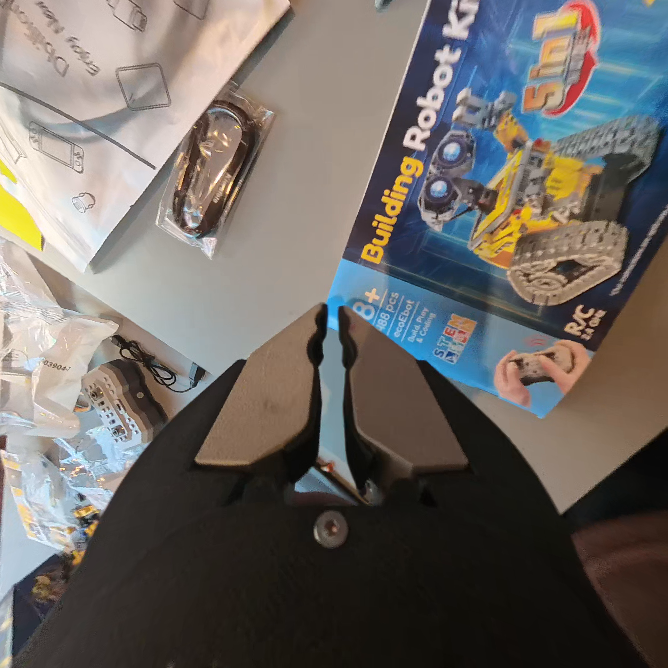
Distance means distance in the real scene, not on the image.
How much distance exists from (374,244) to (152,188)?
0.493 feet

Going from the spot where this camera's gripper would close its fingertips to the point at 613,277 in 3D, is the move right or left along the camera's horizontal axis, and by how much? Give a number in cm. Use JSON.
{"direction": "right", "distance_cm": 12.4}

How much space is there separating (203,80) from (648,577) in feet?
1.109

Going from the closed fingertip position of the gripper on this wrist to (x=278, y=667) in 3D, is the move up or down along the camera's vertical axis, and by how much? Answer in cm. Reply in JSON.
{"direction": "down", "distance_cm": 5.9}

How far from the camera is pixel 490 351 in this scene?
0.146 meters

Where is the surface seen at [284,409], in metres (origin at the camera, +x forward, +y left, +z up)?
(0.078, 0.014, -0.021)

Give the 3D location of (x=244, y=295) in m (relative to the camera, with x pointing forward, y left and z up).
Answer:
(0.184, 0.059, 0.025)

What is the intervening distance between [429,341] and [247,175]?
0.464 ft

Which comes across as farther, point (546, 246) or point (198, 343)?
point (198, 343)

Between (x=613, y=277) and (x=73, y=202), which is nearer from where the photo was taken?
(x=613, y=277)

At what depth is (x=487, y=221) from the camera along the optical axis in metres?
0.132

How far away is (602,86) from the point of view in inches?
4.37

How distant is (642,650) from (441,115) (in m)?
0.256

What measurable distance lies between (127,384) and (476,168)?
38.3 centimetres

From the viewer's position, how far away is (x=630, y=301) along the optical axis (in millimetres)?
127

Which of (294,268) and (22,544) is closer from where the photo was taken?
(294,268)

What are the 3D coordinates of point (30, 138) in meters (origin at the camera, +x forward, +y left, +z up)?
(0.169, 0.183, 0.118)

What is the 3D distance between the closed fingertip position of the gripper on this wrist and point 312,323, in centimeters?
4.0

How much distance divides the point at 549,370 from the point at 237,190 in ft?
0.642

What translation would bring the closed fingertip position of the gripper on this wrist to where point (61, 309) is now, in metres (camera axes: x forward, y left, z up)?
(0.184, 0.327, 0.014)

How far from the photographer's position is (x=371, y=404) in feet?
0.259

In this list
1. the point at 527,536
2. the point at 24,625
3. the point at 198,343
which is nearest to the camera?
the point at 527,536

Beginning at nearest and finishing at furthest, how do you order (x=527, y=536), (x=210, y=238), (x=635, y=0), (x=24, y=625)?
(x=527, y=536), (x=635, y=0), (x=210, y=238), (x=24, y=625)

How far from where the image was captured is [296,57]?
0.142 m

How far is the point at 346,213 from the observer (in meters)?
0.153

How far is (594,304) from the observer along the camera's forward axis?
12.8 cm

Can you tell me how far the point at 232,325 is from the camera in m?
0.192
